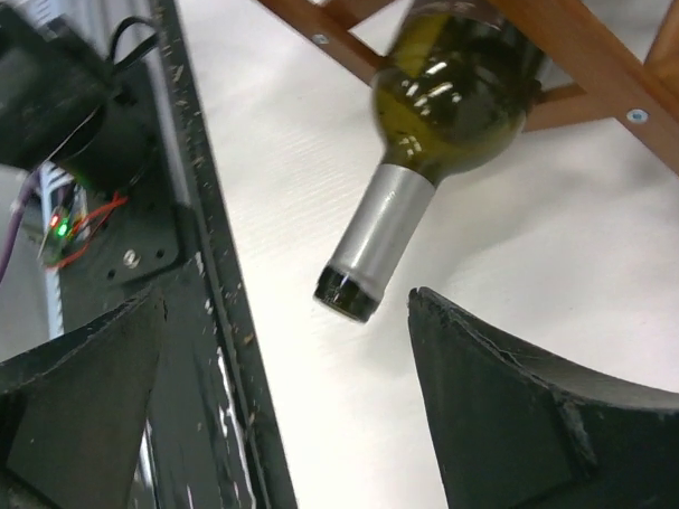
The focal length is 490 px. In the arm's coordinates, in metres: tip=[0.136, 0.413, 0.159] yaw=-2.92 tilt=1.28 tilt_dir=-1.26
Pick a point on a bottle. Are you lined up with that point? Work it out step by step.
Bottle: at (455, 84)
Going straight down, the gripper lands at: (358, 362)
Error right in the picture ≈ 0.064 m
Error up in the picture ≈ 0.100 m
Picture right, in the arm's axes = (cos(yaw), sin(yaw)) = (cos(-2.92), sin(-2.92)) = (-0.976, -0.220)
Picture up, in the arm's axes = (-sin(yaw), cos(yaw)) = (0.220, -0.976)
Move = error right × picture right + error up × picture up = 0.064 × (-0.976, -0.220) + 0.100 × (0.220, -0.976) = (-0.040, -0.112) m
Target = tip + move = (0.136, 0.413) + (-0.040, -0.112) = (0.096, 0.301) m
Distance to move = √((-0.040)² + (-0.112)²) = 0.119 m
Lined up (within 0.02 m)? 0.119 ≥ 0.02, so no
